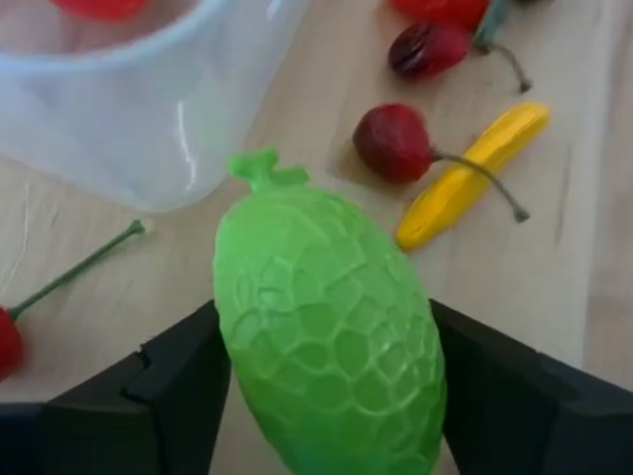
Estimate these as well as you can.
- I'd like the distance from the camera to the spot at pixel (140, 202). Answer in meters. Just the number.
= 0.123
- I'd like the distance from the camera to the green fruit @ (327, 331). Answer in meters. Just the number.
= 0.070
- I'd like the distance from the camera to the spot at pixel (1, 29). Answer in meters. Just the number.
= 0.129
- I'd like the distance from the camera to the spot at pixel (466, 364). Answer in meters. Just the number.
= 0.082
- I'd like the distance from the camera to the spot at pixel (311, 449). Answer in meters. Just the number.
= 0.071
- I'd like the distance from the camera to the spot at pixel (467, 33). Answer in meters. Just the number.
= 0.140
